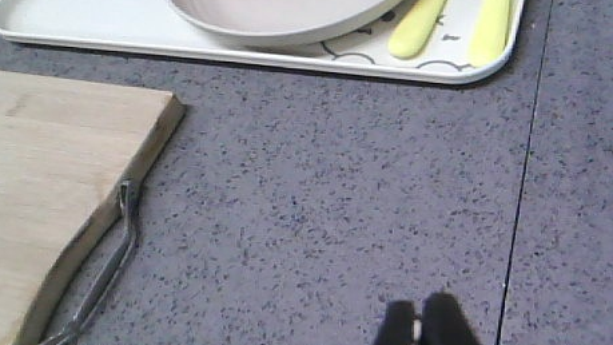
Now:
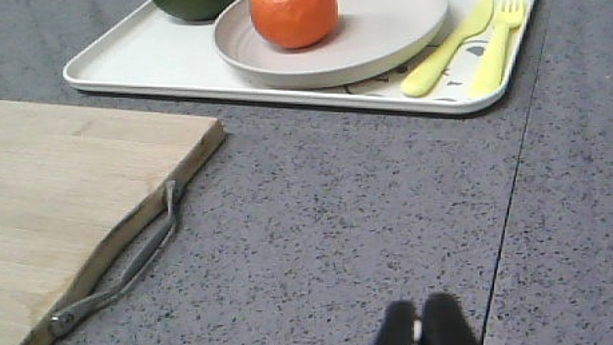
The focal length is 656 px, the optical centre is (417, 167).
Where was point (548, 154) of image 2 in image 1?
[562, 142]
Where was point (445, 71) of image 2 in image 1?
[440, 19]
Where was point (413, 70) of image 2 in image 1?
[402, 19]
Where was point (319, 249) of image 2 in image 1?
[300, 274]
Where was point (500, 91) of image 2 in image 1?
[505, 55]
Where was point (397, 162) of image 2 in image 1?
[386, 151]
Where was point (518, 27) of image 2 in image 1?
out of view
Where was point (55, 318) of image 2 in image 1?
out of view
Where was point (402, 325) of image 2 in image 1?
on the gripper
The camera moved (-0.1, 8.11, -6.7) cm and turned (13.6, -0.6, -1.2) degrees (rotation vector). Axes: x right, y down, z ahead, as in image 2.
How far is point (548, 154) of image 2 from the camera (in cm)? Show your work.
Match in image 1: (562, 142)
Lens distortion: small
Corrected for the turn = (562, 142) rotated by (-13.6, 0.6, 1.2) degrees = (571, 303)
Parallax in y = 303 - 154 = 149 px
Pixels from centre = 303 - 167 = 136 px
Depth = (focal length × move down - pixels from centre × move ahead) / parallax = (656 × 8.11 - 136 × (-6.7)) / 149 = (5320.16 - (-911.2)) / 149 = 6231.36 / 149 = 41.8 cm
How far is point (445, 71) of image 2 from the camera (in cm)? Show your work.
Match in image 1: (440, 19)
Lens distortion: small
Corrected for the turn = (440, 19) rotated by (-13.6, 0.6, 1.2) degrees = (448, 178)
Parallax in y = 178 - 71 = 107 px
Pixels from centre = 178 - 167 = 11 px
Depth = (focal length × move down - pixels from centre × move ahead) / parallax = (656 × 8.11 - 11 × (-6.7)) / 107 = (5320.16 - (-73.7)) / 107 = 5393.86 / 107 = 50.4 cm
